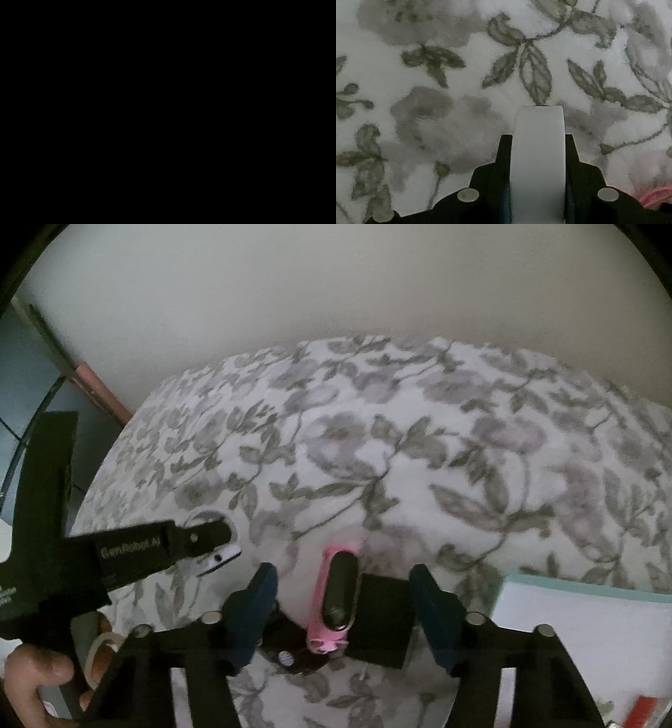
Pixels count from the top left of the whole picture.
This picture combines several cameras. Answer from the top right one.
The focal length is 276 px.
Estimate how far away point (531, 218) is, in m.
0.09
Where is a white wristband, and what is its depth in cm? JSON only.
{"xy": [537, 167], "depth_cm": 9.1}
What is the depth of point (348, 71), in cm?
12.9
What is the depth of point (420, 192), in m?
0.13
